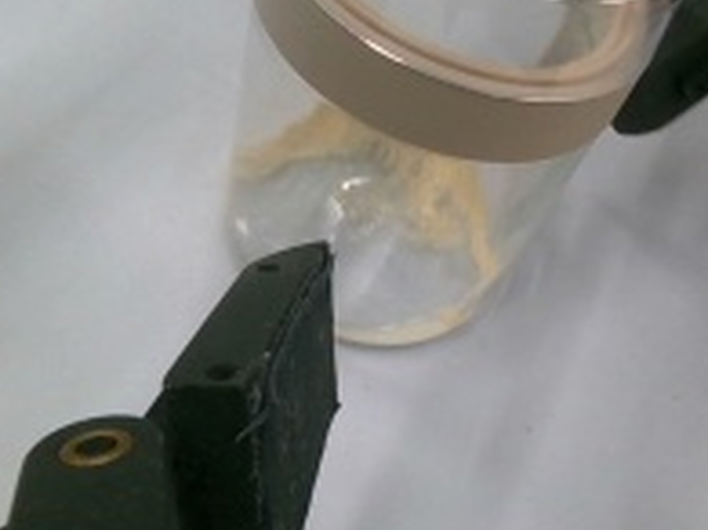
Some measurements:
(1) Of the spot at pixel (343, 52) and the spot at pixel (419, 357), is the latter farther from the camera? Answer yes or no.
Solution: yes
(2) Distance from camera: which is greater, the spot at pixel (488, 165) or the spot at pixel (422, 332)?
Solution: spot at pixel (422, 332)
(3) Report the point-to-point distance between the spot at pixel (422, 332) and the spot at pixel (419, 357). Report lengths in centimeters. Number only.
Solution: 0.8
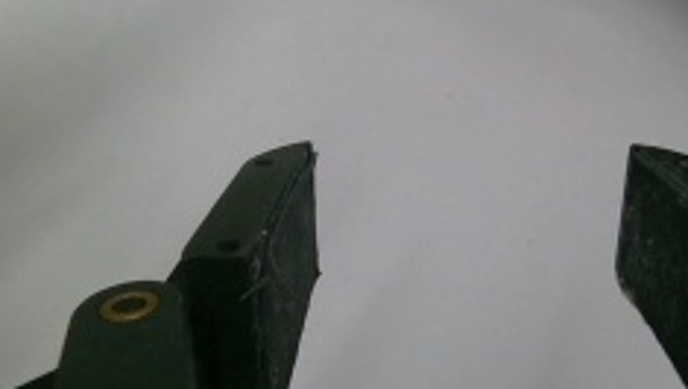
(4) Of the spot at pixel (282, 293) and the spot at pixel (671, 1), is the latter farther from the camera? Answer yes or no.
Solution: yes
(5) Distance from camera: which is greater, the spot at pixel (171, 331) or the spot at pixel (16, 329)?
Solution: spot at pixel (16, 329)
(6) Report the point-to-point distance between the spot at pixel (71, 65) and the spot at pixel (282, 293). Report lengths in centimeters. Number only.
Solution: 15.2
